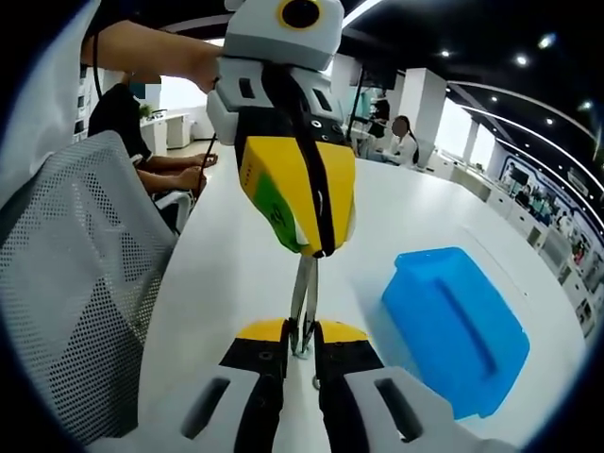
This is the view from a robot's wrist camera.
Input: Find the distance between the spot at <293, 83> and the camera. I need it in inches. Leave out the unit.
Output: 3.9
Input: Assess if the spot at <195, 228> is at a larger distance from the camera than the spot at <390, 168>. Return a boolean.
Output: False
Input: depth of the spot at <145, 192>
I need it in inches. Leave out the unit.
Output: 6.7
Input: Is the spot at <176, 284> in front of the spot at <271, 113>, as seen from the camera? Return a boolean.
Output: False
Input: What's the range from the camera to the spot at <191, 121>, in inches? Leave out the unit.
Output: 128.4
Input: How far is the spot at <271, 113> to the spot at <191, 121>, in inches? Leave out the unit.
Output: 179.7
